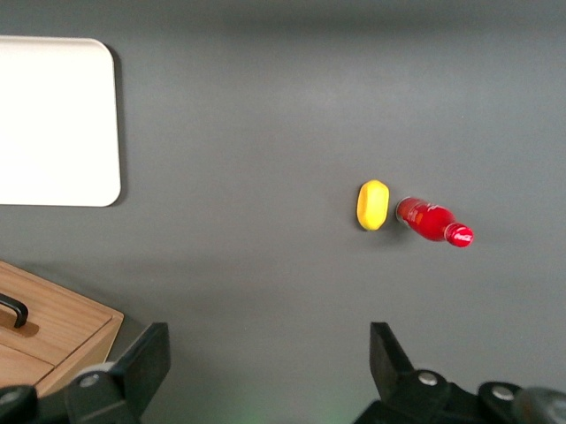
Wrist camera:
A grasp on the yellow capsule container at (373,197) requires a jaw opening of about 1.9 inches.
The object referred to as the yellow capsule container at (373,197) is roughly 3.3 inches long.
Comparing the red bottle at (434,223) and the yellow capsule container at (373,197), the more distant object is the yellow capsule container.
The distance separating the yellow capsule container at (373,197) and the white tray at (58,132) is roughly 20.8 inches.
